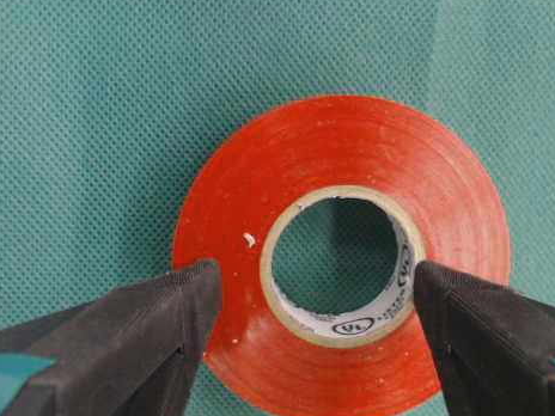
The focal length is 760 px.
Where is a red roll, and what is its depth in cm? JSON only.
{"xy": [353, 367], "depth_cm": 17.2}
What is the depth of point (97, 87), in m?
0.17
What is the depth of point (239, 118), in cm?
17.6
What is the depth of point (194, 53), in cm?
17.2
